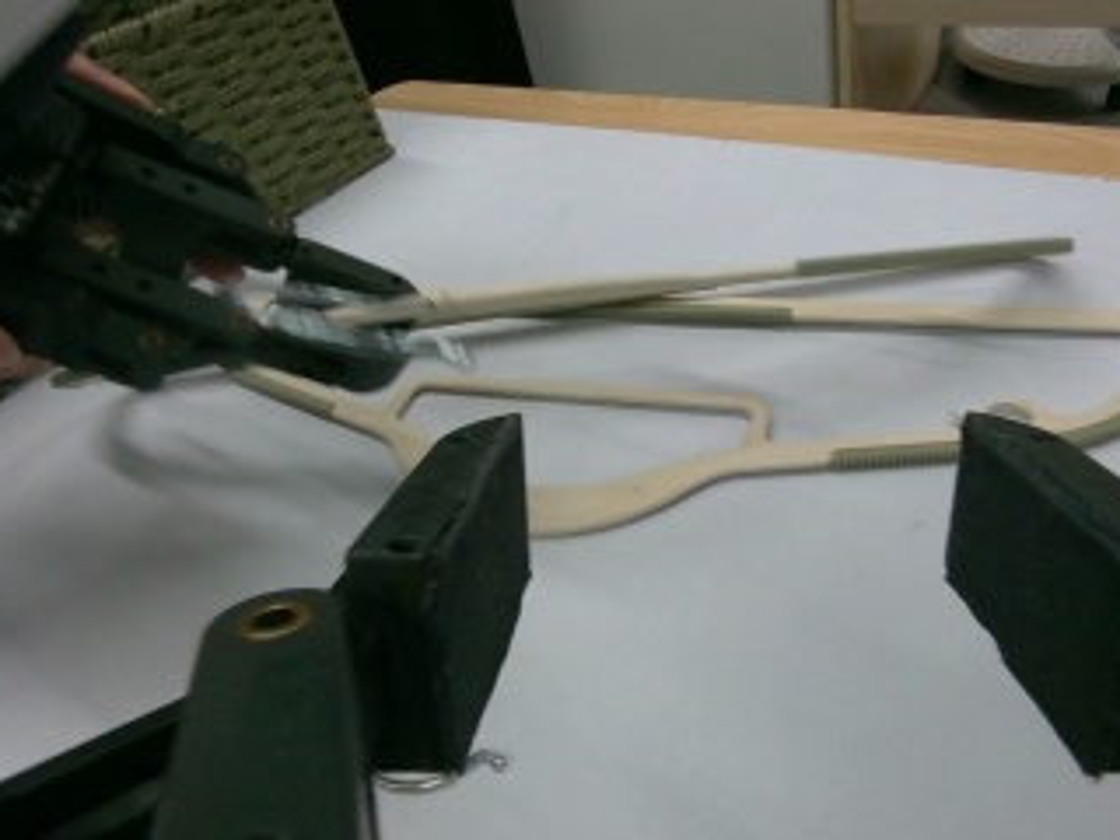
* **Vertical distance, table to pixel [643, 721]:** 0.000 m
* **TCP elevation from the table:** 0.106 m
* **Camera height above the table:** 0.189 m
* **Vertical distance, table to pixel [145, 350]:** 0.089 m
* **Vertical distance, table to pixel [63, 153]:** 0.129 m
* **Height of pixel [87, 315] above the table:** 0.102 m
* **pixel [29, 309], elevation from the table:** 0.108 m
